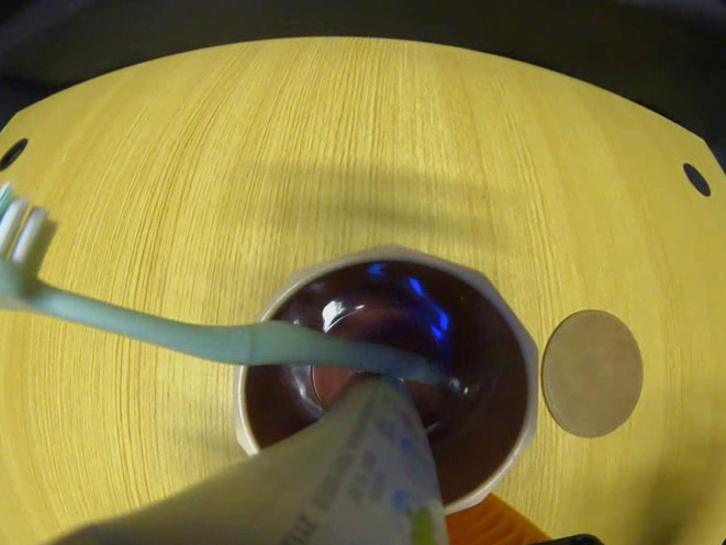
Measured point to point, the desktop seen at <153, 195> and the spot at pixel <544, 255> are 34.1 cm apart.
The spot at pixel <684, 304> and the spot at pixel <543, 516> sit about 31.0 cm from each other.
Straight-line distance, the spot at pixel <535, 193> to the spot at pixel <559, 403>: 20.6 cm.
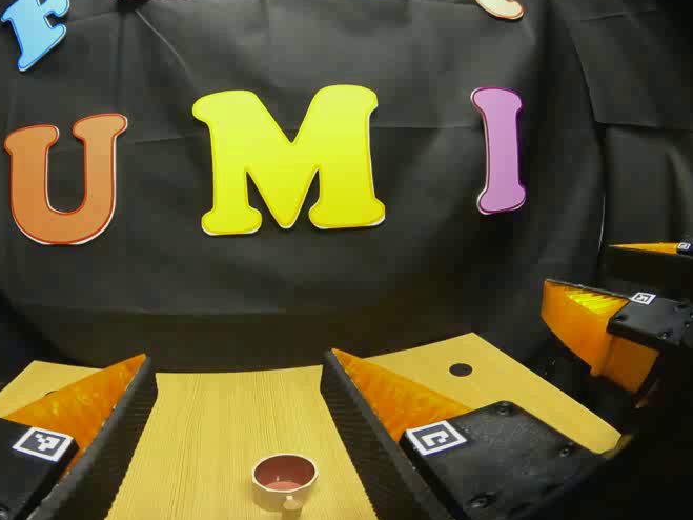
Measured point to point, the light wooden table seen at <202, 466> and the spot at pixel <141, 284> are 40.5 cm apart.
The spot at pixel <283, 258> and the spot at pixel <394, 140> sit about 34.6 cm from each other.
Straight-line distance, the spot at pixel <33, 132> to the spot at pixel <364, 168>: 70.2 cm.
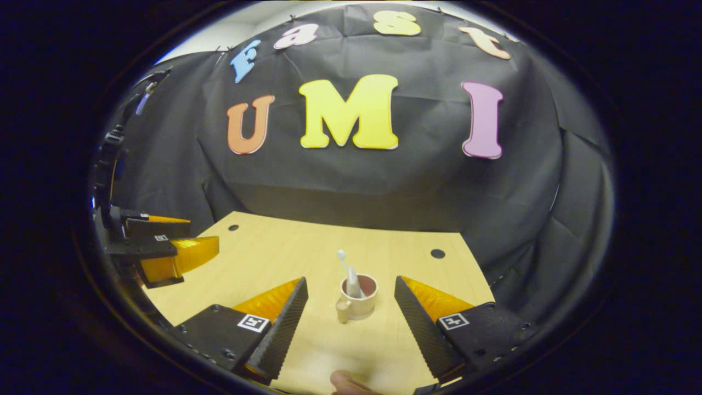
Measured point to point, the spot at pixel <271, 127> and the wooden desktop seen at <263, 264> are 61.1 cm apart.
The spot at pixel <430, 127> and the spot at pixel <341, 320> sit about 64.7 cm from each other.
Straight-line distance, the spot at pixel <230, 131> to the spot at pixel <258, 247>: 67.4 cm.
